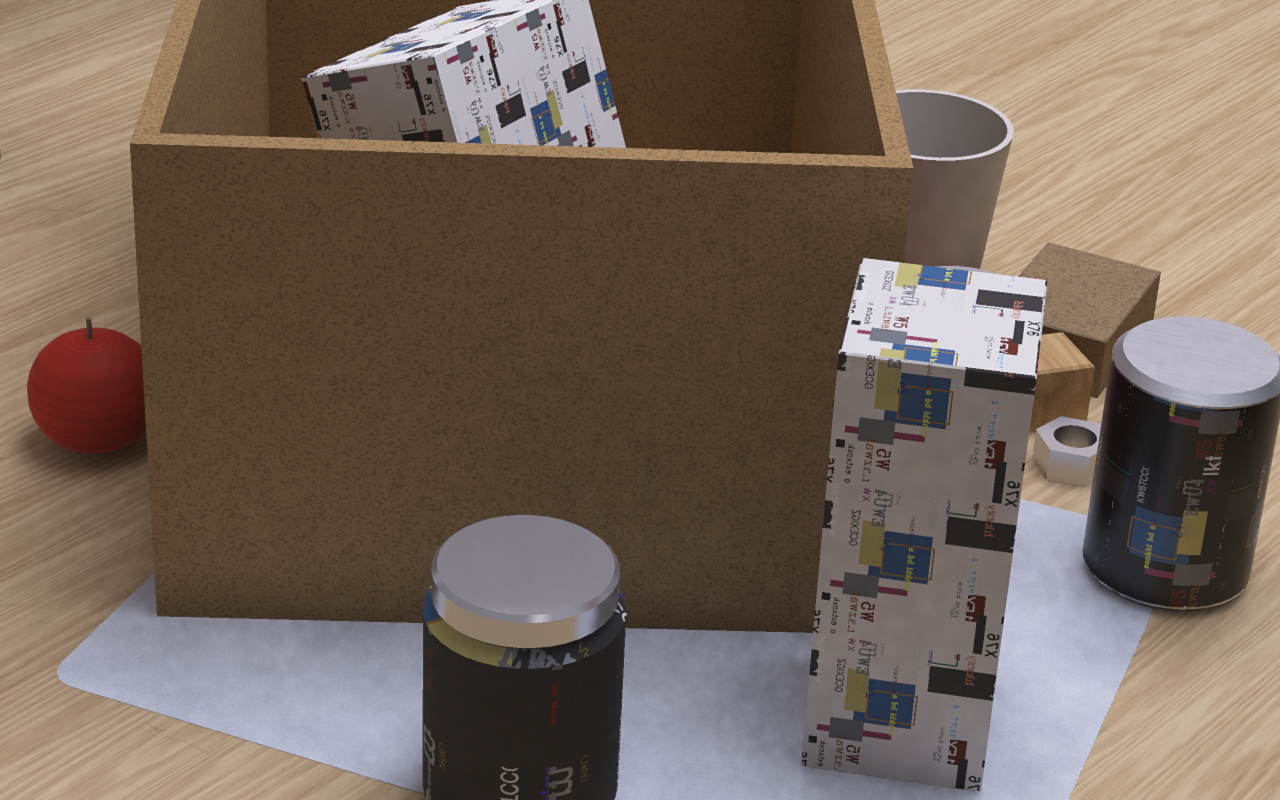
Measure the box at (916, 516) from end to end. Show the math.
Real size ~ 20.3 cm
Edges: (882, 777), (950, 269)
Size in the image = sqrt((950 - 882)**2 + (777 - 269)**2) = 513 px
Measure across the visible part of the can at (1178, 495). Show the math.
Real size ~ 12.7 cm
Edges: (1162, 609), (1205, 319)
Size in the image = sqrt((1205 - 1162)**2 + (609 - 319)**2) = 293 px
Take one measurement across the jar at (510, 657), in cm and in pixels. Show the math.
Real size ~ 7.4 cm
Edges: (423, 657), (623, 658)
Size in the image = sqrt((623 - 423)**2 + (658 - 657)**2) = 200 px
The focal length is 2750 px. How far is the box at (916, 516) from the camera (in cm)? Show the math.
Depth = focal length * real size / size in the image = 2750 * 20.3 / 513 = 108.8 cm
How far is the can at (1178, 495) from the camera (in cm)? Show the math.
Depth = focal length * real size / size in the image = 2750 * 12.7 / 293 = 119.2 cm
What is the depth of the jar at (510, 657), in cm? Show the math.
Depth = focal length * real size / size in the image = 2750 * 7.4 / 200 = 101.8 cm
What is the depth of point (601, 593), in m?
1.001
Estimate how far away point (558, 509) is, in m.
1.136
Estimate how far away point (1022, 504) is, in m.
1.265
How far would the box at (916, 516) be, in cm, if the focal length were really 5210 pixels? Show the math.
Depth = focal length * real size / size in the image = 5210 * 20.3 / 513 = 206.2 cm
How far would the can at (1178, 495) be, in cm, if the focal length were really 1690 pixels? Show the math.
Depth = focal length * real size / size in the image = 1690 * 12.7 / 293 = 73.3 cm
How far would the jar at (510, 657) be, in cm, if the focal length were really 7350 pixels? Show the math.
Depth = focal length * real size / size in the image = 7350 * 7.4 / 200 = 271.9 cm
